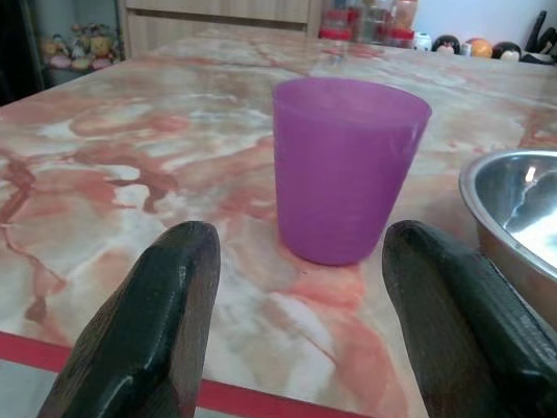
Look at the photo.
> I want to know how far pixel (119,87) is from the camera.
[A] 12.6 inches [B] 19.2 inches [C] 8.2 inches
[B]
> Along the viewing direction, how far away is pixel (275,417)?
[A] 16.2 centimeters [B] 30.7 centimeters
[A]
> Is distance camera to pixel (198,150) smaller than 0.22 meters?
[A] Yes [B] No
[B]
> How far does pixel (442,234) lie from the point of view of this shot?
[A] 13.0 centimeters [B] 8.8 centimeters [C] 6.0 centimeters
[B]
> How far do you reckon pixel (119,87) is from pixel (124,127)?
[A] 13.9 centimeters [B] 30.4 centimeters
[A]
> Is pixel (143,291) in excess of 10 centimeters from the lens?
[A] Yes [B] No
[B]
